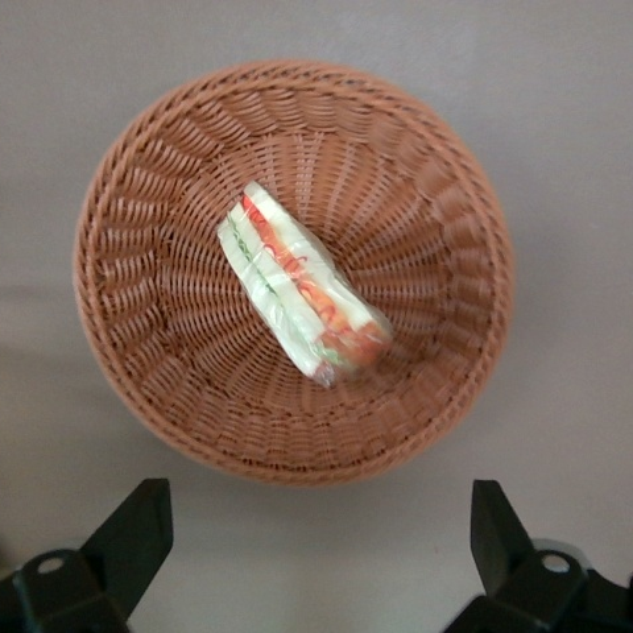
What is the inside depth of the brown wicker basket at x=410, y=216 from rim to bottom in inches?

1.7

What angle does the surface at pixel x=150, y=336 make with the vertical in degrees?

31

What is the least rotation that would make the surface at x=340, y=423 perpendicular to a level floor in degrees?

25

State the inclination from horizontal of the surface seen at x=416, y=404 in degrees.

60

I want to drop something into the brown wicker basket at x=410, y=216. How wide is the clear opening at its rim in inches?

10.7

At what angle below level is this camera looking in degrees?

71

